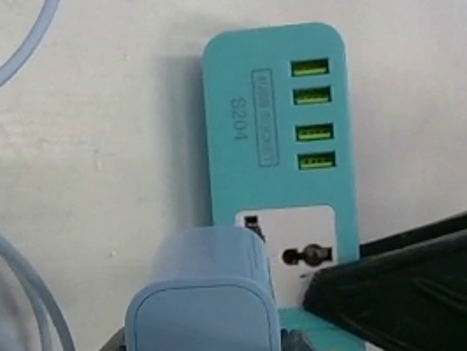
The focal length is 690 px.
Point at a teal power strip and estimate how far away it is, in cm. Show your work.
Pixel: (274, 81)
Opposite edges: (212, 219), (356, 209)
Size in pixels = sqrt((356 - 212)**2 + (219 - 209)**2) = 144 px
Physical size ~ 4.9 cm
Distance from the camera = focal length * physical size / size in pixels = 690 * 4.9 / 144 = 23.5 cm
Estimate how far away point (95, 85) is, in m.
0.224
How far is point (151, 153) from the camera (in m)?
0.239
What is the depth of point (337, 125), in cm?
22.9
